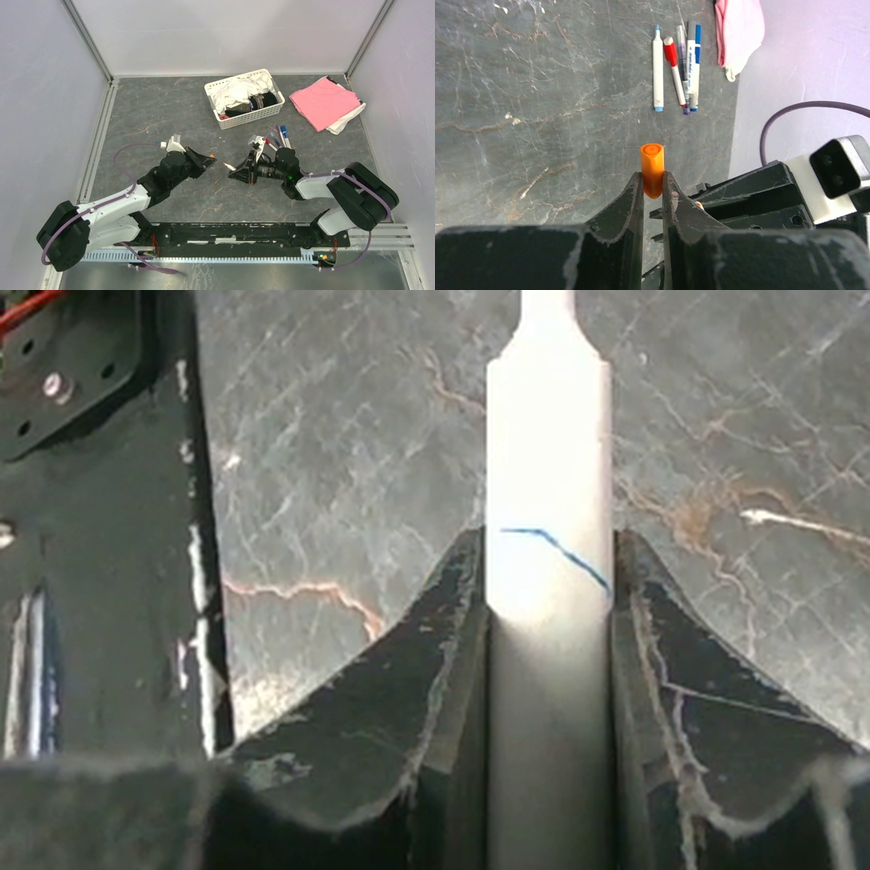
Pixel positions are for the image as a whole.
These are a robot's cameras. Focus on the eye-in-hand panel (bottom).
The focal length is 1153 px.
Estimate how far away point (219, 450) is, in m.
0.355
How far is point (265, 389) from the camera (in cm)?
35.8
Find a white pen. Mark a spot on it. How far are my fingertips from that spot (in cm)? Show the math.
Where the fingertips would meet: at (554, 554), depth ~ 15.0 cm
White pen: at (549, 448), depth ~ 11.6 cm
Forward = object depth - fingertip depth = 11.6 - 15.0 = -3.4 cm
Right of the fingertips ~ 0.0 cm
Down from the fingertips ~ -1.4 cm
Total distance = sqrt(forward**2 + right**2 + down**2) = sqrt((-3.4)**2 + 0.0**2 + (-1.4)**2) = 3.7 cm
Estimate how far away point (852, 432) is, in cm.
24.8
